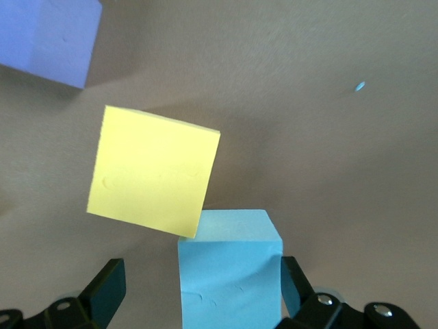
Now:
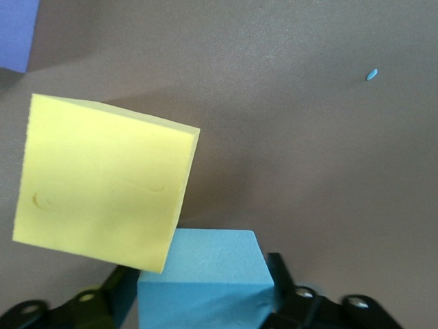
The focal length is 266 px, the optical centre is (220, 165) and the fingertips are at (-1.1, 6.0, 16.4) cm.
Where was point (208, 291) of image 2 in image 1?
[232, 248]
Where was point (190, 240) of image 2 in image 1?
[214, 216]
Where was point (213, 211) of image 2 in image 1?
[231, 198]
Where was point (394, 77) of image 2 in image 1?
[378, 88]
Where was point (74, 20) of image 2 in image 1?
[122, 47]
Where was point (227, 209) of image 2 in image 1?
[242, 196]
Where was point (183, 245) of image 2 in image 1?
[209, 220]
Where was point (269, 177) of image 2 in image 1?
[276, 171]
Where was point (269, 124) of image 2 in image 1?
[275, 127]
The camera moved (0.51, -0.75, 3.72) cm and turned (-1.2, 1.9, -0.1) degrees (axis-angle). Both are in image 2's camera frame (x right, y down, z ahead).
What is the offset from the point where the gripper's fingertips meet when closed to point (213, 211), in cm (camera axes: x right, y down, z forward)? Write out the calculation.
Match in image 1: (231, 198)
Lens distortion: small
With the camera's turn undone = (231, 198) rotated by (1.2, -1.9, 0.1) degrees = (222, 192)
Disparity in y = 192 - 211 = -19 px
Pixels from centre = 192 - 165 = 27 px
Depth = (focal length · move down - pixels from centre · move ahead) / disparity = (266 · (-0.75) - 27 · 3.72) / (-19) = (-199.5 - 100.44) / (-19) = -299.94 / (-19) = 15.8 cm
Right of the camera = (x - centre x) · depth / focal length = (213 - 220) · 15.8 / 266 = -0.4 cm
Down from the camera = (y - centre y) · depth / focal length = (211 - 165) · 15.8 / 266 = 2.7 cm
From the fingertips = (right, down, depth) - fingertips = (-0.4, 2.7, 15.8) - (-1.1, 6.0, 16.4) = (0.7, -3.3, -0.6) cm
Is that point where the fingertips would close? no
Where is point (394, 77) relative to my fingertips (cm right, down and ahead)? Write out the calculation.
Match in image 1: (378, 88)
Lens distortion: small
With the camera's turn undone = (378, 88) rotated by (1.2, -1.9, 0.1) degrees = (367, 84)
Disparity in x = 367 - 394 = -27 px
Pixels from centre = 367 - 220 = 147 px
Depth = (focal length · move right - pixels from centre · move ahead) / disparity = (266 · 0.51 - 147 · 3.72) / (-27) = (135.66 - 546.84) / (-27) = -411.18 / (-27) = 15.2 cm
Right of the camera ≈ 10.1 cm
Down from the camera ≈ -5.1 cm
From the fingertips = (right, down, depth) - fingertips = (10.1, -5.1, 15.2) - (-1.1, 6.0, 16.4) = (11.2, -11.1, -1.2) cm
Is that point where the fingertips would close? no
